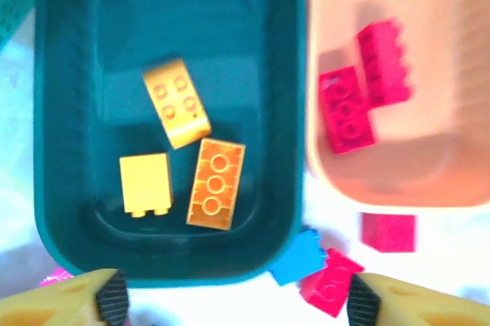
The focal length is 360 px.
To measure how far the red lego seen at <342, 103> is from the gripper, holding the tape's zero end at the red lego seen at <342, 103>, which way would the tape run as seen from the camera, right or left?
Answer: left
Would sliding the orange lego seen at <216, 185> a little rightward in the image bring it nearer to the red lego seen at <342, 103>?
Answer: yes
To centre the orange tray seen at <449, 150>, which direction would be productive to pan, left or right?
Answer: right
